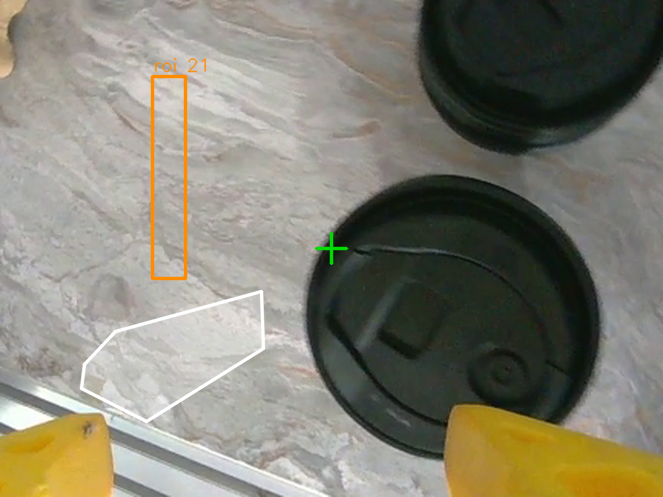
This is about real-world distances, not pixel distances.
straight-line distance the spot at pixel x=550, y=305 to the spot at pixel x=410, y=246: 4.1 cm
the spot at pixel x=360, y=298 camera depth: 17.9 cm
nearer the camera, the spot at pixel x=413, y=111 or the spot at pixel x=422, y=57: The spot at pixel x=422, y=57
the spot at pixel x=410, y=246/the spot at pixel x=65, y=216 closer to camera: The spot at pixel x=410, y=246
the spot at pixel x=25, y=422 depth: 39.7 cm
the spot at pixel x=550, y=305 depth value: 17.0 cm
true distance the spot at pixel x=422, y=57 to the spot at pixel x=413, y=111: 5.6 cm
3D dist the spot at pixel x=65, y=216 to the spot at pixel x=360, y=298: 25.4 cm
